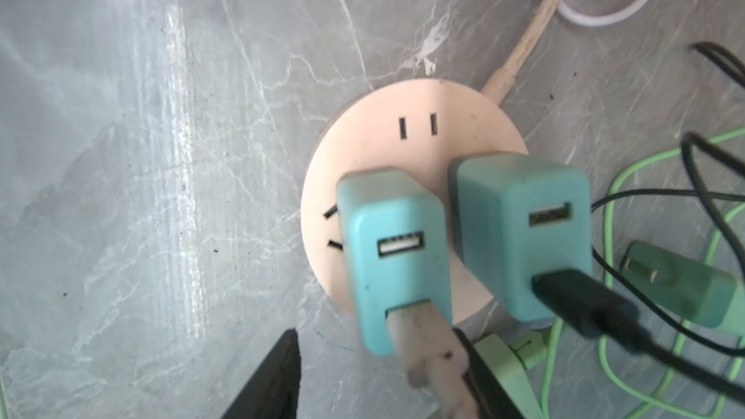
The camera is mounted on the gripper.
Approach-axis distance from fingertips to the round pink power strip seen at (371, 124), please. Approximately 1.9 inches.
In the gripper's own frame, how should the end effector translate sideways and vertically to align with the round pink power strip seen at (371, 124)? 0.1 inches left, then 2.0 inches up.
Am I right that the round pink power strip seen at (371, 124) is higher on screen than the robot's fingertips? Yes.
